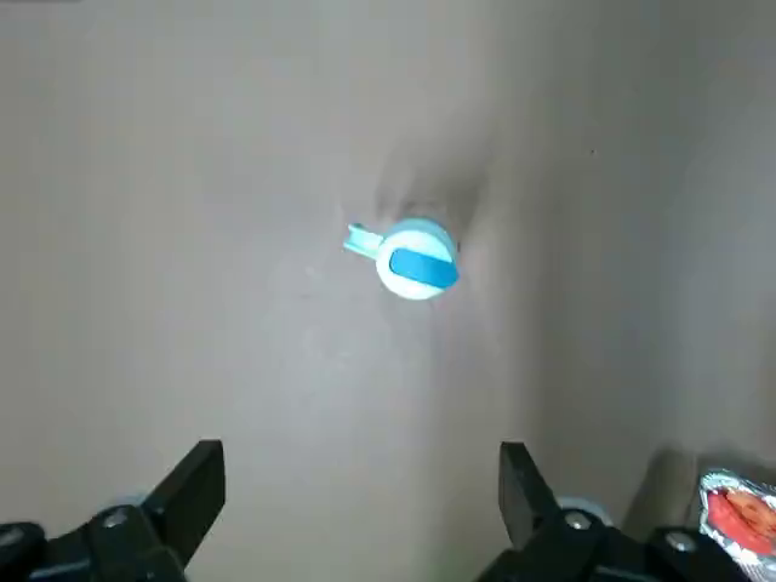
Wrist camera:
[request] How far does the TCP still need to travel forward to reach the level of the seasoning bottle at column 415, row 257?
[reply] 21.4 centimeters.
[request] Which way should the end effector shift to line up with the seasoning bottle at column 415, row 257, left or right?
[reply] Right.
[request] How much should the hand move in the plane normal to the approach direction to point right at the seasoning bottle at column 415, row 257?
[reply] Right by 2.4 centimeters, up by 5.5 centimeters.
